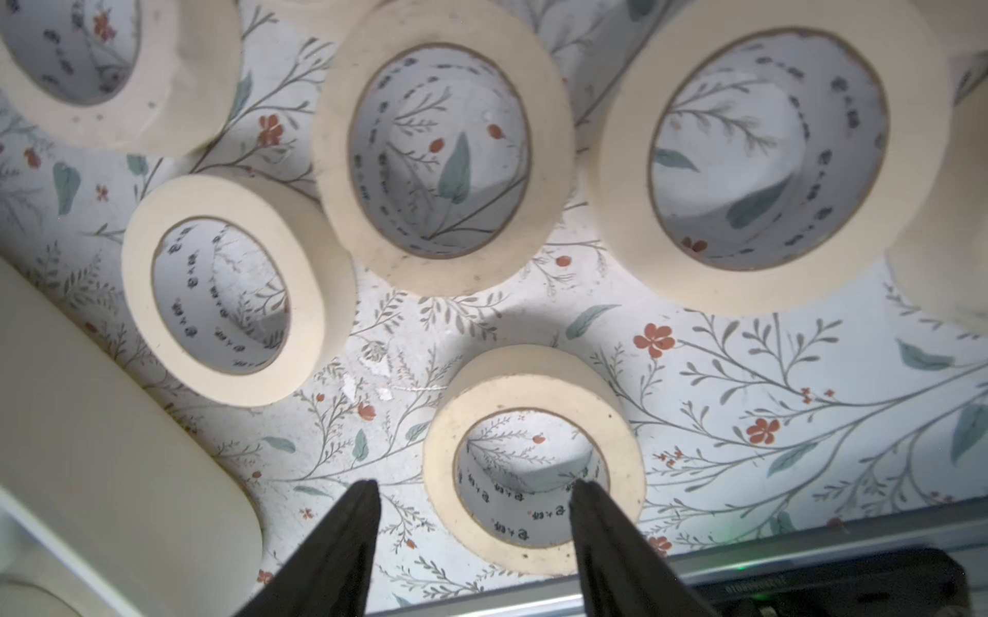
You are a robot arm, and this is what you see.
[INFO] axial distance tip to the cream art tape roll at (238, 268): 141 mm
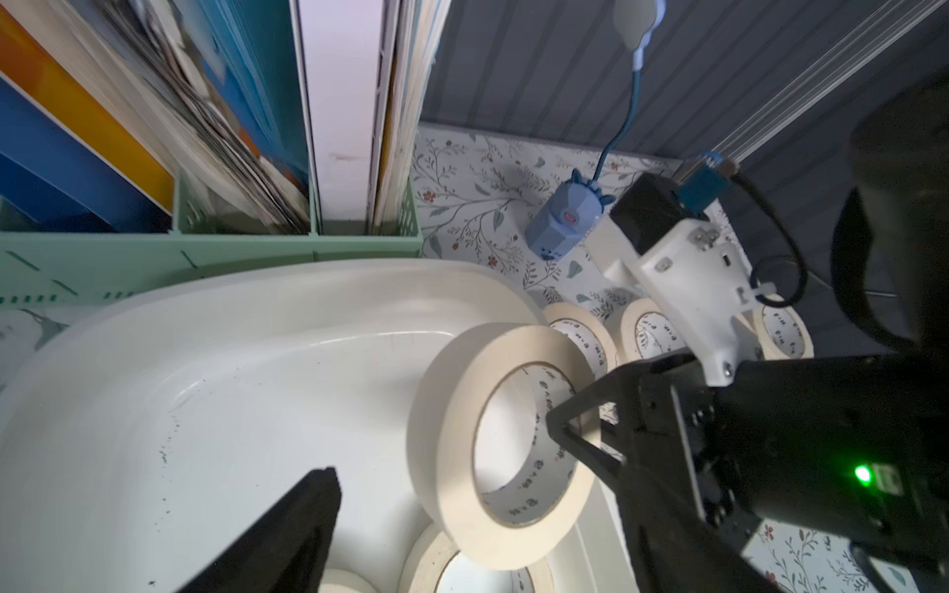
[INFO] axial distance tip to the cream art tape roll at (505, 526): 38 mm
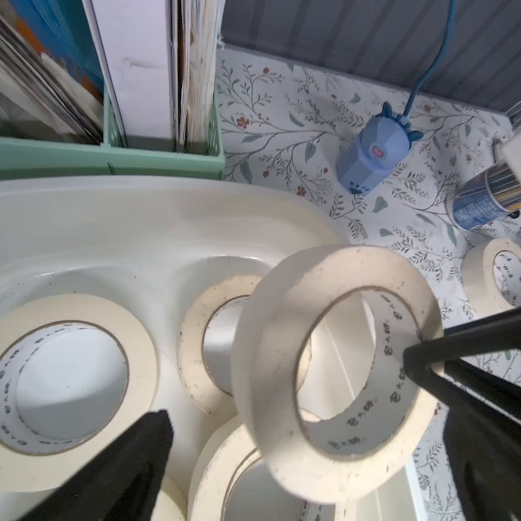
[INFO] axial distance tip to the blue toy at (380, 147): 283 mm
